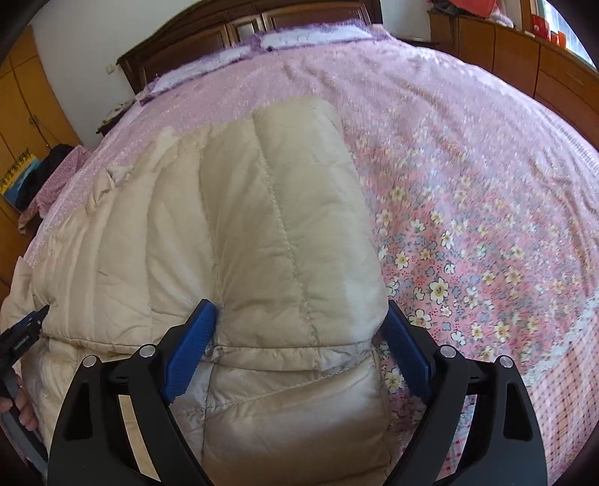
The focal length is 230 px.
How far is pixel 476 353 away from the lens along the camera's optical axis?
0.249 ft

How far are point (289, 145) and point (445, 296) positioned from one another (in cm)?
11.0

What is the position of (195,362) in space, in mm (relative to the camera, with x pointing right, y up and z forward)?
(-39, -45, 75)

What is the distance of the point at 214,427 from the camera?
0.07 metres

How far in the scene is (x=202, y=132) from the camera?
19.0 centimetres

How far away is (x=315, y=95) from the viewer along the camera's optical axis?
29.6cm

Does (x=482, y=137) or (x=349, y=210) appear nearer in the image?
(x=349, y=210)

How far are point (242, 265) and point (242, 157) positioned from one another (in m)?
0.06

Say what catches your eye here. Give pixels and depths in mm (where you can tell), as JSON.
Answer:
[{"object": "pink flowered bedspread", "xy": [467, 224], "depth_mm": 117}, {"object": "jacket", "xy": [261, 232], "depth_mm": 93}, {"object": "sideboard", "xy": [542, 67]}]

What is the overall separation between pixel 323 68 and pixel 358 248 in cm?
53.7

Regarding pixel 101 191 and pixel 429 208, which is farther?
pixel 101 191

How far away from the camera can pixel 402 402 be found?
75 mm

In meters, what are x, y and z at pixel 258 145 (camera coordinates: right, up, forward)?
(-0.020, 0.052, 0.112)

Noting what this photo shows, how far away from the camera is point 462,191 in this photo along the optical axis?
13.3cm

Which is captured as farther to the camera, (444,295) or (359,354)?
(444,295)

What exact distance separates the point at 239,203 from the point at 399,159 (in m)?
0.13

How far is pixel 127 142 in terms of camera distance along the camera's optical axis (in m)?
0.47

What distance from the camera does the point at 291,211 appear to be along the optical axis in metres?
0.09
